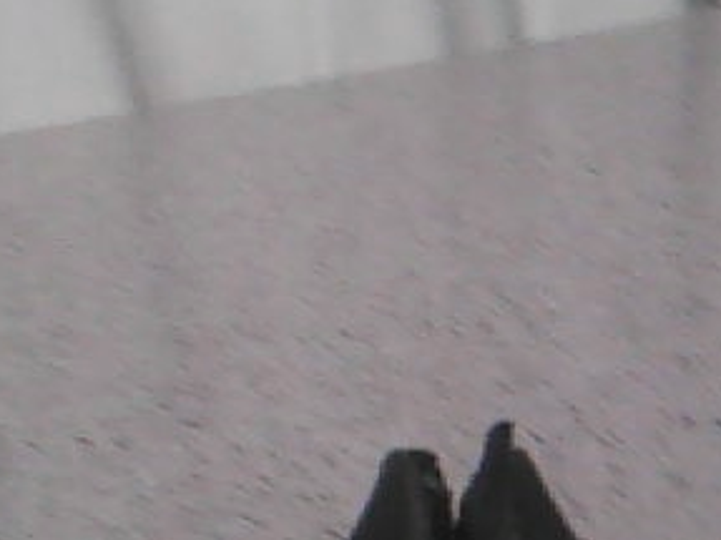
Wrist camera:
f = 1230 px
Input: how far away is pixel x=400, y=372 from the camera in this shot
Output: 34.4 cm from the camera.
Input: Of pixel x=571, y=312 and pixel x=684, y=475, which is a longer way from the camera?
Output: Pixel x=571, y=312.
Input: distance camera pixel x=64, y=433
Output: About 33.9 cm.
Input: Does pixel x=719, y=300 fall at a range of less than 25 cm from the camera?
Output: nope
